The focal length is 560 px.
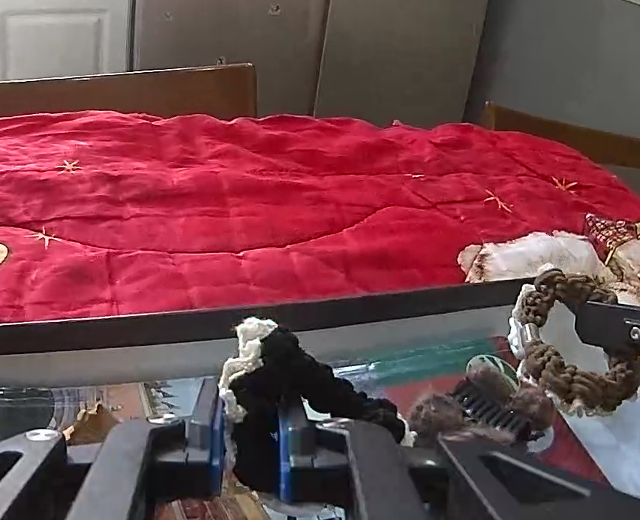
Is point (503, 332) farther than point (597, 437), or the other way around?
point (503, 332)

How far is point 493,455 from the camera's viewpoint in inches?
3.64

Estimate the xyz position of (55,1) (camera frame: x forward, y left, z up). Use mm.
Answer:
(1358, 744, 754)

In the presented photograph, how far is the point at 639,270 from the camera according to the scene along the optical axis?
405 millimetres

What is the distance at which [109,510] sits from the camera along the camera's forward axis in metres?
0.07

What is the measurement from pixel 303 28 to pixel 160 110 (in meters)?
0.79

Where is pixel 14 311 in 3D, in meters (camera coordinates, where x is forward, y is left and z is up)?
(0.252, 0.153, -0.026)

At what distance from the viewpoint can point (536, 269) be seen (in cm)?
37.3

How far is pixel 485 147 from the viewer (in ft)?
1.90

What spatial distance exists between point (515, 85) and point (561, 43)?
20.4 centimetres

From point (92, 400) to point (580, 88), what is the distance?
133.8 centimetres

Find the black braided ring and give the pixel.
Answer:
[293,377]

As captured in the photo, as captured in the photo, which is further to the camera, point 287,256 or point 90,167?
point 90,167

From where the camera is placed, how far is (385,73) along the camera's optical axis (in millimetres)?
1418

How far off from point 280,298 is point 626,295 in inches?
10.25

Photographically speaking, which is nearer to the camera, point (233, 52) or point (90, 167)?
point (90, 167)

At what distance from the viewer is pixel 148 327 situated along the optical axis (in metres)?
0.21

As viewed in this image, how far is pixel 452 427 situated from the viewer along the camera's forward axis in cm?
20.0
